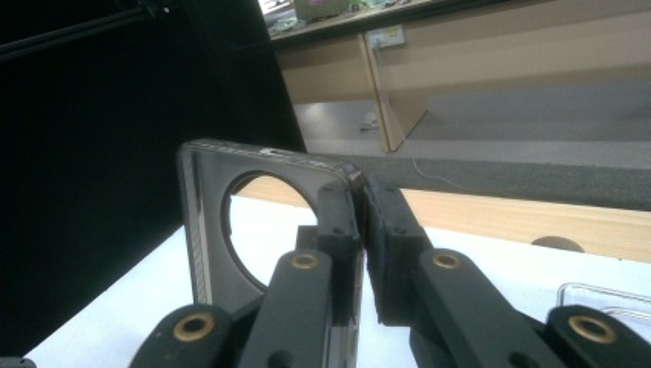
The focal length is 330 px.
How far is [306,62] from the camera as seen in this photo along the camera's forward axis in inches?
74.11

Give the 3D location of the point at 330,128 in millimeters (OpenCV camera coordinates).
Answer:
(42, -422, 2503)

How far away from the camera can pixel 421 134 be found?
79.08 inches

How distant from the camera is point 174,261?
0.51 meters

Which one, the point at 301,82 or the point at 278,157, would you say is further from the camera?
the point at 301,82

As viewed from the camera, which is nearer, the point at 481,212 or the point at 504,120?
the point at 481,212

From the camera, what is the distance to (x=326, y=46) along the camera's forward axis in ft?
5.73

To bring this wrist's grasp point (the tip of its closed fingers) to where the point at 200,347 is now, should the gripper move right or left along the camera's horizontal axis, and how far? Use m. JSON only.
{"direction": "left", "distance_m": 0.028}

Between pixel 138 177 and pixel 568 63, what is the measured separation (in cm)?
166.2

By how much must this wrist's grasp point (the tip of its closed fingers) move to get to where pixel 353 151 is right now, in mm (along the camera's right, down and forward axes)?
(170, -215, 1975)

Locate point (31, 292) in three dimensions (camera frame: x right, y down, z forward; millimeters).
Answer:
(-846, 311, 955)

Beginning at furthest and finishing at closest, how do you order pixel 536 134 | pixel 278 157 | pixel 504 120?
pixel 504 120, pixel 536 134, pixel 278 157

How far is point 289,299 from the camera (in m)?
0.06

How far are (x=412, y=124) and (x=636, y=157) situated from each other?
3.439ft

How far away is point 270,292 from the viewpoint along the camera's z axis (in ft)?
0.20

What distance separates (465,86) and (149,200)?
1420 mm

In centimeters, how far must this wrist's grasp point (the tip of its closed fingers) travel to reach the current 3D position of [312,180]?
2.2

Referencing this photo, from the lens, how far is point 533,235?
1.239 feet

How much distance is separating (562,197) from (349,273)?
151.6 centimetres

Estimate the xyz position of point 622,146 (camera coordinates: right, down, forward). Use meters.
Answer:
(1.258, -0.161, 1.402)

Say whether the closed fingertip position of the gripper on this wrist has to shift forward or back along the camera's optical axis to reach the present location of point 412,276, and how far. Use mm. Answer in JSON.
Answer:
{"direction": "back", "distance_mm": 37}

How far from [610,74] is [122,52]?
175.9cm

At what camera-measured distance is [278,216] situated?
1.742 ft

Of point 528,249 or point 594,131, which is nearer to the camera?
point 528,249

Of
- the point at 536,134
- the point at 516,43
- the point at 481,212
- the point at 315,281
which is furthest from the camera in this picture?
the point at 536,134

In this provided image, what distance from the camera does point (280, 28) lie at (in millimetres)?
1896

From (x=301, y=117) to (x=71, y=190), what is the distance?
6.725 feet
